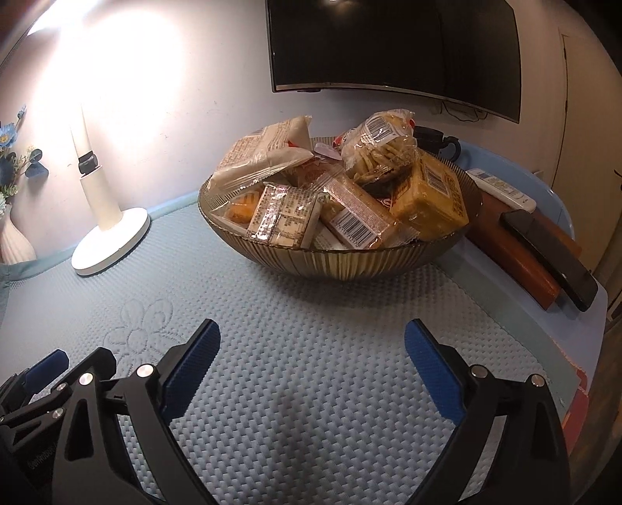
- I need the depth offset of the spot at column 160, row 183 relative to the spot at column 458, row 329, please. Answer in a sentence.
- The distance from the camera to the spot at column 160, row 183 exceeds that to the spot at column 458, row 329 by 22.0 cm.
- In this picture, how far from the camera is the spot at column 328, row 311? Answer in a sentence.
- Looking through the camera, the spot at column 328, row 311 is about 17.8 cm away.
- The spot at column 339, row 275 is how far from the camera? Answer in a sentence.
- The range from the camera to the spot at column 339, row 275 is 14.2 cm.
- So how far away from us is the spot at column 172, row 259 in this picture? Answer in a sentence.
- The estimated depth of the spot at column 172, row 259 from the camera is 24.1 cm.
